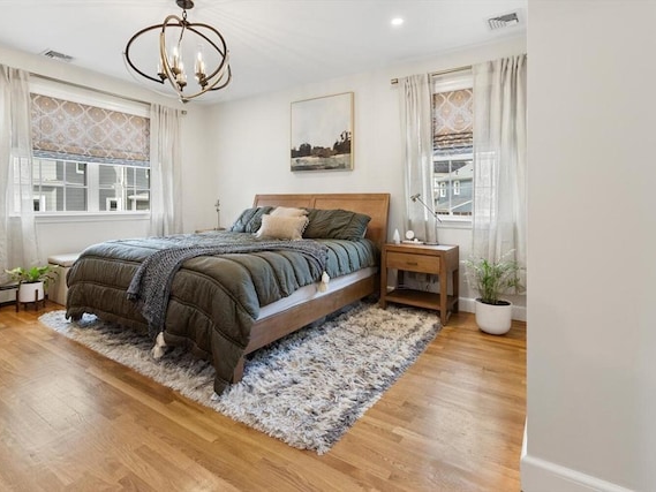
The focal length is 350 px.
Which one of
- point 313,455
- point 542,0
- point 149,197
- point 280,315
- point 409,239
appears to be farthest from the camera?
point 149,197

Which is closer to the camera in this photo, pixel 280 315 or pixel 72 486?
pixel 72 486

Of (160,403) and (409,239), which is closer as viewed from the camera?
(160,403)

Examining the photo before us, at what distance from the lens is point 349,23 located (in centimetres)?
295

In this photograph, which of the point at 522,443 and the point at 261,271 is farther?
the point at 261,271

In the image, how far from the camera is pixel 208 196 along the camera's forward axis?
5.51 meters

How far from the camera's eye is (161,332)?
223 centimetres

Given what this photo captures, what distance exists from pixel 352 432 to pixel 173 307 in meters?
1.30

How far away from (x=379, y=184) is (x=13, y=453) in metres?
3.53

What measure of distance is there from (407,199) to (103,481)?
3251 millimetres

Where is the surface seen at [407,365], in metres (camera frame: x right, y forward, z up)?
(0.52, 2.32, -0.79)

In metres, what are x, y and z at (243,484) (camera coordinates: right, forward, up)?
(-0.32, 1.31, -0.89)

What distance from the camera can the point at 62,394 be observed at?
6.28ft

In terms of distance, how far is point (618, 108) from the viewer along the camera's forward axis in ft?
3.57

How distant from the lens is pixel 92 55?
142 inches

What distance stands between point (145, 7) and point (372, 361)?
3.15 meters

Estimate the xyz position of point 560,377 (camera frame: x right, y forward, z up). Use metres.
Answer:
(0.80, 1.22, -0.45)

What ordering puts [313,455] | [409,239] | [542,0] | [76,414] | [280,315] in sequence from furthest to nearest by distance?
[409,239]
[280,315]
[76,414]
[313,455]
[542,0]

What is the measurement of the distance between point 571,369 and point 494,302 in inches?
75.3

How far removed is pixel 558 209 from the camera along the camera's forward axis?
1189mm

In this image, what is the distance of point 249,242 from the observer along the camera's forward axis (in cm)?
309

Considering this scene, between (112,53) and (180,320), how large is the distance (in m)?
3.07

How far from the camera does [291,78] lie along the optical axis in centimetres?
427
